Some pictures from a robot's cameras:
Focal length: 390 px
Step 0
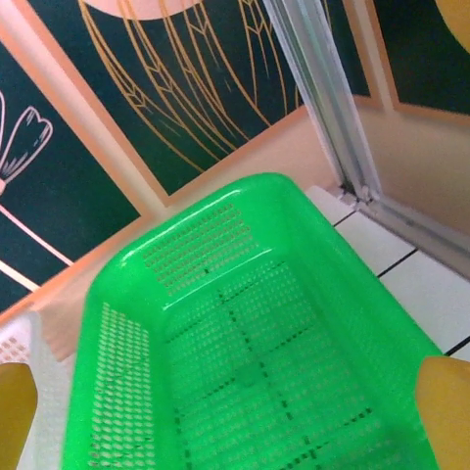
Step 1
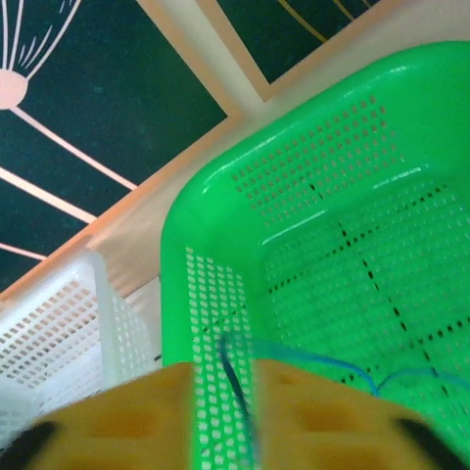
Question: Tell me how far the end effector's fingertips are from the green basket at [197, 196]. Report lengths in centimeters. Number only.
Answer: 24.9

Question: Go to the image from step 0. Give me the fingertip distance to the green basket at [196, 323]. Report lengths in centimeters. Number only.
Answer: 37.1

